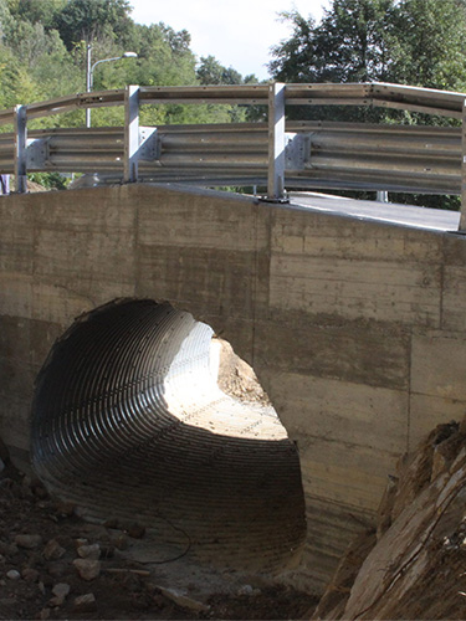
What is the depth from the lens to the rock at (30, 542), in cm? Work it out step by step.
Edge pixels: (14, 541), (43, 541)
Actual size parallel to the image plane ≈ 25.9 cm
Size in pixels = 43 - 14 = 29 px
Focal length ≈ 860 px
Depth = focal length · actual size / size in pixels = 860 · 25.9 / 29 = 768.1 cm
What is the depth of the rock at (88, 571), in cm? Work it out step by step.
Edge pixels: (72, 564), (100, 564)
Actual size parallel to the image plane ≈ 23.7 cm
Size in pixels = 100 - 72 = 28 px
Depth = focal length · actual size / size in pixels = 860 · 23.7 / 28 = 727.9 cm
